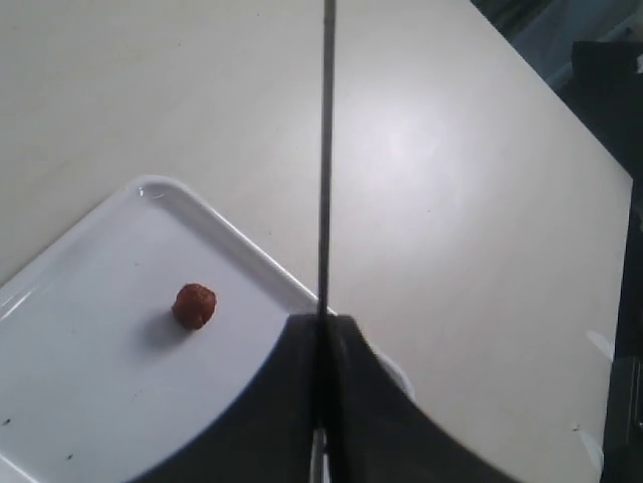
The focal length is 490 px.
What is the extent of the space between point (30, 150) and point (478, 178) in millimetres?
449

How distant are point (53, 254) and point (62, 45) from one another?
0.164 m

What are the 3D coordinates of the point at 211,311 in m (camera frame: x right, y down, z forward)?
(-0.066, 0.056, 0.303)

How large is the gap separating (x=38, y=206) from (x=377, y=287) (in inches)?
10.01

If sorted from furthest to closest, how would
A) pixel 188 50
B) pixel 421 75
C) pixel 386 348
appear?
pixel 421 75
pixel 188 50
pixel 386 348

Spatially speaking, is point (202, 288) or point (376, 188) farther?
point (376, 188)

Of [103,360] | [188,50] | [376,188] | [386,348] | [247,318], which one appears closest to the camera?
[103,360]

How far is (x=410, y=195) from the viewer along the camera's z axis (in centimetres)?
49.3

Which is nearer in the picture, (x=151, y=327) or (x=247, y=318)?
(x=151, y=327)

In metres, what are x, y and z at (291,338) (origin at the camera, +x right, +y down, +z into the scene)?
(-0.006, 0.024, 0.101)

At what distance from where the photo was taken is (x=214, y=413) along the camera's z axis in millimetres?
296

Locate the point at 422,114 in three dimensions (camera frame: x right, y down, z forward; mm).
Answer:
(119, -120, 570)

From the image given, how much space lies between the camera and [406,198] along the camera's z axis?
0.487m

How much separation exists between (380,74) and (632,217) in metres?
0.488

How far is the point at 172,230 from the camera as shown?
13.17 inches

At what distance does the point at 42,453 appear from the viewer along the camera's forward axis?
244 millimetres

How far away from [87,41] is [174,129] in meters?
0.089

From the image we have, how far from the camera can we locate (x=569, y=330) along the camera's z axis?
0.534 meters

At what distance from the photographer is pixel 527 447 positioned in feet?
1.395

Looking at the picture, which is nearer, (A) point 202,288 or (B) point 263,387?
(B) point 263,387

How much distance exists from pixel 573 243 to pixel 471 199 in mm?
174

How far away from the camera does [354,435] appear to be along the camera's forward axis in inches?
2.73

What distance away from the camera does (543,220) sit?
1.991 feet
